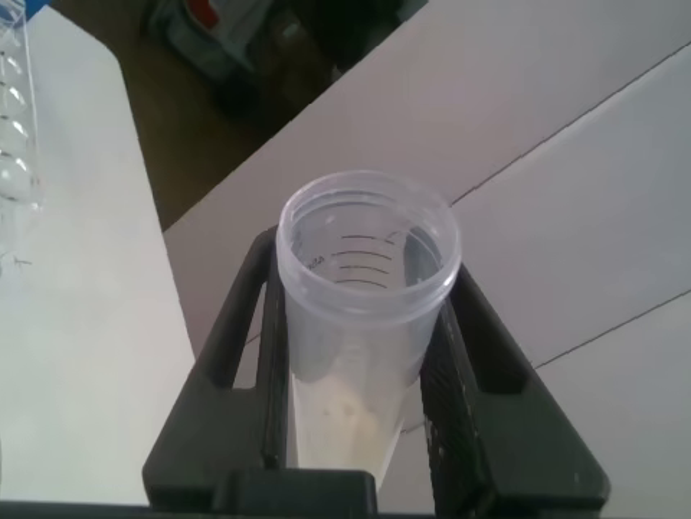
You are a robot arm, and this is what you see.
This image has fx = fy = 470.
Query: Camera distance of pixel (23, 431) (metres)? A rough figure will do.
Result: I'd estimate 0.25m.
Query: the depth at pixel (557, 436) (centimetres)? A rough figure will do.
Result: It's 7cm away.
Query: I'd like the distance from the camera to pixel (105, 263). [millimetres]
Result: It's 382mm away.
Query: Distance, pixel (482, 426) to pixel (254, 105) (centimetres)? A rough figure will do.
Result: It comes to 368cm.
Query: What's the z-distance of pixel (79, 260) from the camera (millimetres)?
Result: Looks like 360mm.
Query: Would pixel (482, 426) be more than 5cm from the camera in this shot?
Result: Yes
